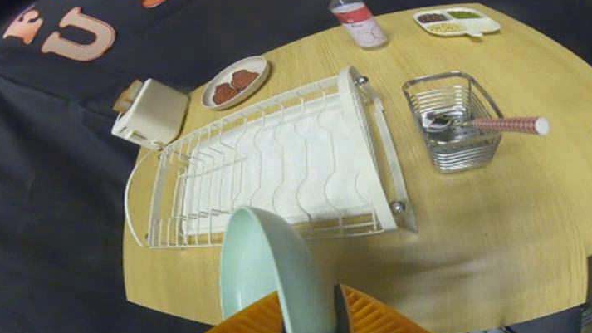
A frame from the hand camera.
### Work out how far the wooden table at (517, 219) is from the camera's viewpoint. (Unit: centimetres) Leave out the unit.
21.3

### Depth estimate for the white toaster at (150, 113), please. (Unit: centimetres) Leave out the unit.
60.9

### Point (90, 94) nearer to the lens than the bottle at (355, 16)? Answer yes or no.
No

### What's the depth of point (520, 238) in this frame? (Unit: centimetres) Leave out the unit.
20.4

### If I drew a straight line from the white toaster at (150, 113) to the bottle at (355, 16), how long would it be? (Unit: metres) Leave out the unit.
0.528

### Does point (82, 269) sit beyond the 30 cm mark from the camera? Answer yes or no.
Yes

